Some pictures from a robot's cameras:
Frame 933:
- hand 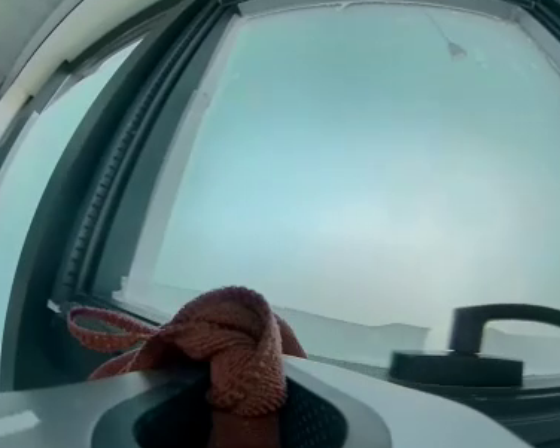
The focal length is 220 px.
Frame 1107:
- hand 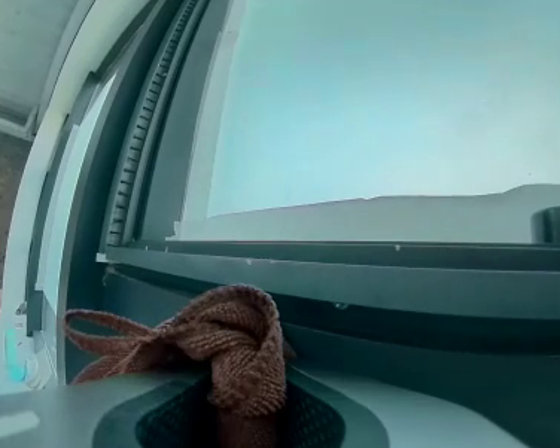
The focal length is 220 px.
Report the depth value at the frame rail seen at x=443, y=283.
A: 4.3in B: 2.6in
B: 2.6in
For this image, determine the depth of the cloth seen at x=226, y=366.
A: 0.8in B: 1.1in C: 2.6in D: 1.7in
C: 2.6in
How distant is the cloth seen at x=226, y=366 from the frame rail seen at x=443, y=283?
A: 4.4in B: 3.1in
B: 3.1in
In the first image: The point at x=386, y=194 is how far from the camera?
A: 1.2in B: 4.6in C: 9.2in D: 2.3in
C: 9.2in
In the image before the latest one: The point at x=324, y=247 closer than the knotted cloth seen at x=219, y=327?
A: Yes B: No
B: No
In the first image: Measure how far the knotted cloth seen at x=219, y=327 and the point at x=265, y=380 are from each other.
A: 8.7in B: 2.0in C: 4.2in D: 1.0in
D: 1.0in
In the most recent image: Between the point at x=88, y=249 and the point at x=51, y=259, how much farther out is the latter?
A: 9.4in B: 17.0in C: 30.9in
C: 30.9in
